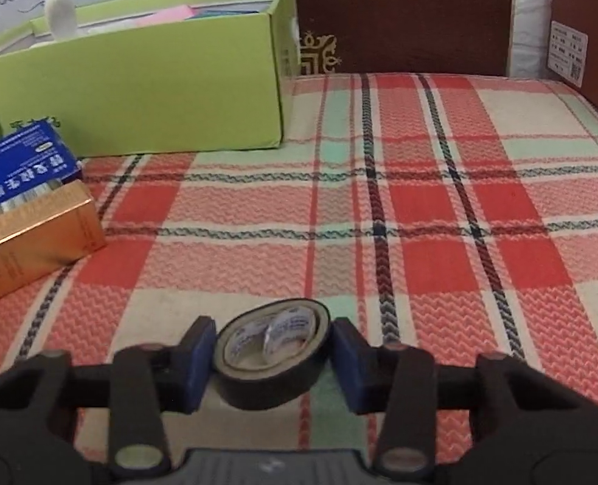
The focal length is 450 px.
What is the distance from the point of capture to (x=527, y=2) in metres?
0.365

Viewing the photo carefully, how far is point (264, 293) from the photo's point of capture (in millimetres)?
192

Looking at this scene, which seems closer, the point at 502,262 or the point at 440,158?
the point at 502,262

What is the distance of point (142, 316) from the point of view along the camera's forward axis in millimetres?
182

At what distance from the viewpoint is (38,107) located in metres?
0.267

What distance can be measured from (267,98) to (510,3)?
0.273m

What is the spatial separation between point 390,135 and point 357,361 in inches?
8.48

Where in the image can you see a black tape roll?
[273,359]

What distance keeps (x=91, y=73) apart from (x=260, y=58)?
4.28 inches

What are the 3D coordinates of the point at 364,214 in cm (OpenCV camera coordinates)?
(3.3, -1.4, 22.9)

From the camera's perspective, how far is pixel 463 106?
313 mm

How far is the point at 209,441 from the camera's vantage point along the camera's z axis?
0.454ft

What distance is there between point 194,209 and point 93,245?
0.193ft

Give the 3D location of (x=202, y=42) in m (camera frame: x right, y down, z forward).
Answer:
(-0.054, -0.114, 0.236)

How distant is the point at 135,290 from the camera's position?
19.5 centimetres

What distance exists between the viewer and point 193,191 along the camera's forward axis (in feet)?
0.832

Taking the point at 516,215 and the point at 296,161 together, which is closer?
the point at 516,215

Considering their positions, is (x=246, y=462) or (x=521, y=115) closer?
(x=246, y=462)
